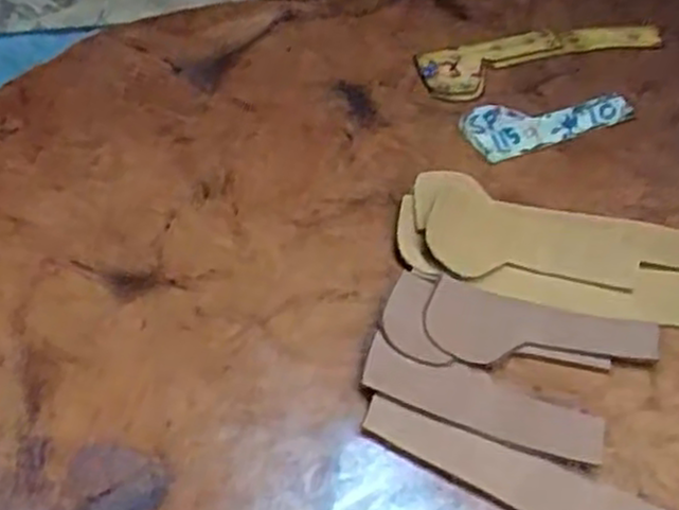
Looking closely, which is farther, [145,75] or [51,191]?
[145,75]

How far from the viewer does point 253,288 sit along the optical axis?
0.499 metres

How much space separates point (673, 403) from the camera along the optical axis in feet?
1.500

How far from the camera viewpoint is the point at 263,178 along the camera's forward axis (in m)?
0.558

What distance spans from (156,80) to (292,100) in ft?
0.353

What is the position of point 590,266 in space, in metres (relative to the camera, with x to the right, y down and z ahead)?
(0.154, 0.007, 0.506)

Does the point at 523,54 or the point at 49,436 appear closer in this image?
the point at 49,436

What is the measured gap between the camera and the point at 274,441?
0.436 m

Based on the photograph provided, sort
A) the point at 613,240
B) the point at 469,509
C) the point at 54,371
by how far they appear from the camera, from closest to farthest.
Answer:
the point at 469,509 → the point at 54,371 → the point at 613,240

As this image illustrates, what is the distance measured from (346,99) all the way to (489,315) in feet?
0.695

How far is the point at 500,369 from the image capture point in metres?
0.463

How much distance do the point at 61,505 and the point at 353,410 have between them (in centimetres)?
15.6

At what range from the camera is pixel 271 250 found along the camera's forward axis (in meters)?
0.523

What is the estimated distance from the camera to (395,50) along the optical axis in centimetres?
65.1

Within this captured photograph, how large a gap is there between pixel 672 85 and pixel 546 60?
0.097 metres

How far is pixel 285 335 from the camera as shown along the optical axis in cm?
47.9

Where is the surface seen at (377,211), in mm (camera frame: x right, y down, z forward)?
(25, -28, 539)

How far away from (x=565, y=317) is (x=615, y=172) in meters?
0.137

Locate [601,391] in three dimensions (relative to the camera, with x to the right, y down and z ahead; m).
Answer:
(0.146, 0.076, 0.459)

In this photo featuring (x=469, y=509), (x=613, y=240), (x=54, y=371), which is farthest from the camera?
(x=613, y=240)

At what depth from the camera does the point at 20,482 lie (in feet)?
1.343

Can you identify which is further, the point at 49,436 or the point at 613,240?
the point at 613,240

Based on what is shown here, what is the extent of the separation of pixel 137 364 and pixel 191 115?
0.208 metres
